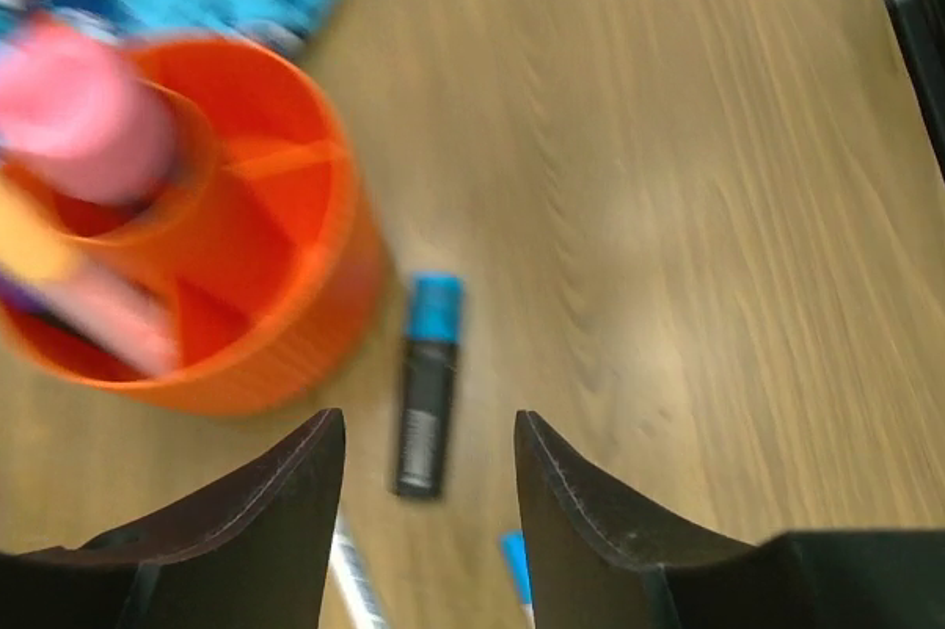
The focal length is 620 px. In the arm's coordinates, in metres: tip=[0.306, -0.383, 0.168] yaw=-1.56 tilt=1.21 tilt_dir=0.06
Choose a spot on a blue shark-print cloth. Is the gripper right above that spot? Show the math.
Blue shark-print cloth: pixel (273, 3)
Going straight down, the gripper lands at: (481, 488)
Gap right in the image ≈ -0.111 m
Gap up in the image ≈ 0.270 m
Image right, in the arm's axes = (cos(yaw), sin(yaw)) = (cos(-1.56), sin(-1.56)) = (0.011, -1.000)
Image up, in the arm's axes = (-sin(yaw), cos(yaw)) = (1.000, 0.011)
Move = gap right × image right + gap up × image up = -0.111 × (0.011, -1.000) + 0.270 × (1.000, 0.011) = (0.269, 0.114) m
New position = tip + move = (0.306, -0.383) + (0.269, 0.114) = (0.575, -0.269) m
Distance to move = √(0.269² + 0.114²) = 0.292 m
Lined up (within 0.02 m)? 0.292 ≥ 0.02, so no
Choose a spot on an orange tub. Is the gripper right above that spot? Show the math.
Orange tub: pixel (259, 250)
Going straight down, the gripper lands at: (481, 488)
Gap right in the image ≈ -0.086 m
Gap up in the image ≈ 0.092 m
Image right, in the arm's axes = (cos(yaw), sin(yaw)) = (cos(-1.56), sin(-1.56)) = (0.011, -1.000)
Image up, in the arm's axes = (-sin(yaw), cos(yaw)) = (1.000, 0.011)
Move = gap right × image right + gap up × image up = -0.086 × (0.011, -1.000) + 0.092 × (1.000, 0.011) = (0.091, 0.087) m
New position = tip + move = (0.306, -0.383) + (0.091, 0.087) = (0.397, -0.296) m
Distance to move = √(0.091² + 0.087²) = 0.126 m
Lined up (within 0.02 m)? 0.126 ≥ 0.02, so no
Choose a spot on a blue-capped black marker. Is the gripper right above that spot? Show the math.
Blue-capped black marker: pixel (427, 367)
Going straight down, the gripper lands at: (481, 488)
Gap right in the image ≈ -0.022 m
Gap up in the image ≈ 0.053 m
Image right, in the arm's axes = (cos(yaw), sin(yaw)) = (cos(-1.56), sin(-1.56)) = (0.011, -1.000)
Image up, in the arm's axes = (-sin(yaw), cos(yaw)) = (1.000, 0.011)
Move = gap right × image right + gap up × image up = -0.022 × (0.011, -1.000) + 0.053 × (1.000, 0.011) = (0.053, 0.023) m
New position = tip + move = (0.306, -0.383) + (0.053, 0.023) = (0.359, -0.360) m
Distance to move = √(0.053² + 0.023²) = 0.058 m
Lined up (within 0.02 m)? 0.058 ≥ 0.02, so no
